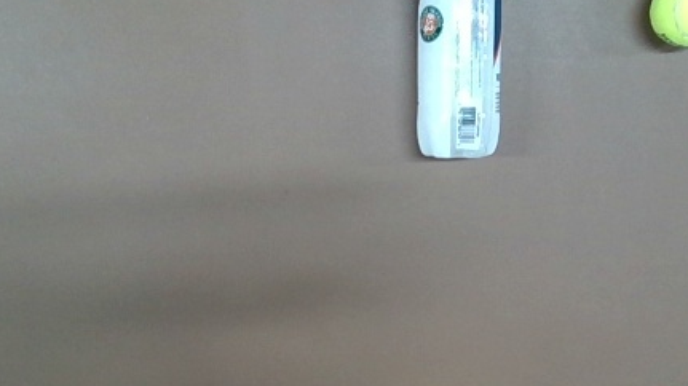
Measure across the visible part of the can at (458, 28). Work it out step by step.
True size ≈ 7.2 cm
Opposite edges: (417, 27), (500, 29)
Size in the image = √((500 − 417)² + (29 − 27)²) = 83 px
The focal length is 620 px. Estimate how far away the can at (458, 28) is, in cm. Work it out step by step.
Depth = focal length × true size ÷ size in the image = 620 × 7.2 ÷ 83 = 53.8 cm
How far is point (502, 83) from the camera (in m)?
0.60
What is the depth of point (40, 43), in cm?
59.3
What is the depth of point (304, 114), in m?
0.60
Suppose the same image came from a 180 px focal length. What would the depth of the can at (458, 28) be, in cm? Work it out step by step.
Depth = focal length × true size ÷ size in the image = 180 × 7.2 ÷ 83 = 15.6 cm
